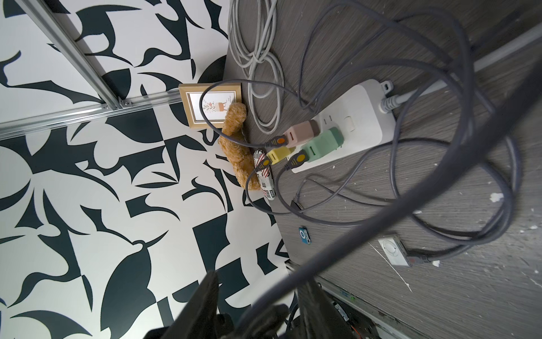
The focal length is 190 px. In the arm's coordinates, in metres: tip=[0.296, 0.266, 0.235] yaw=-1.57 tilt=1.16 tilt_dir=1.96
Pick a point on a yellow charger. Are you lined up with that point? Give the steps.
Yellow charger: pixel (277, 154)
Where the gripper would land if it went straight down: (499, 151)
Error right in the picture ~ -0.209 m
Error up in the picture ~ -0.143 m
Picture right, in the arm's axes = (cos(yaw), sin(yaw)) = (cos(-1.57), sin(-1.57)) = (0.001, -1.000)
Picture up, in the arm's axes = (-sin(yaw), cos(yaw)) = (1.000, 0.001)
Move = error right * picture right + error up * picture up = -0.209 * (0.001, -1.000) + (-0.143) * (1.000, 0.001) = (-0.143, 0.209) m
Target = tip + move = (0.296, 0.266) + (-0.143, 0.209) = (0.153, 0.475) m
Distance to move = sqrt((-0.143)**2 + 0.209**2) = 0.253 m
Lined up (within 0.02 m)? 0.253 >= 0.02, so no
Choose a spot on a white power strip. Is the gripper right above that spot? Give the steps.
White power strip: pixel (353, 113)
Where the gripper would land if it went straight down: (499, 151)
Error right in the picture ~ -0.120 m
Error up in the picture ~ -0.024 m (measured in the arm's xy plane; from this camera angle, the point appears above the landing spot)
Picture right, in the arm's axes = (cos(yaw), sin(yaw)) = (cos(-1.57), sin(-1.57)) = (0.001, -1.000)
Picture up, in the arm's axes = (-sin(yaw), cos(yaw)) = (1.000, 0.001)
Move = error right * picture right + error up * picture up = -0.120 * (0.001, -1.000) + (-0.024) * (1.000, 0.001) = (-0.024, 0.120) m
Target = tip + move = (0.296, 0.266) + (-0.024, 0.120) = (0.272, 0.386) m
Distance to move = sqrt((-0.024)**2 + 0.120**2) = 0.122 m
Lined up (within 0.02 m)? 0.122 >= 0.02, so no
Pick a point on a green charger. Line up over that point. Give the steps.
Green charger: pixel (328, 141)
Where the gripper would land if it went straight down: (499, 151)
Error right in the picture ~ -0.120 m
Error up in the picture ~ -0.057 m (measured in the arm's xy plane; from this camera angle, the point appears above the landing spot)
Picture right, in the arm's axes = (cos(yaw), sin(yaw)) = (cos(-1.57), sin(-1.57)) = (0.001, -1.000)
Picture up, in the arm's axes = (-sin(yaw), cos(yaw)) = (1.000, 0.001)
Move = error right * picture right + error up * picture up = -0.120 * (0.001, -1.000) + (-0.057) * (1.000, 0.001) = (-0.057, 0.120) m
Target = tip + move = (0.296, 0.266) + (-0.057, 0.120) = (0.239, 0.386) m
Distance to move = sqrt((-0.057)**2 + 0.120**2) = 0.133 m
Lined up already (within 0.02 m)? 0.133 >= 0.02, so no
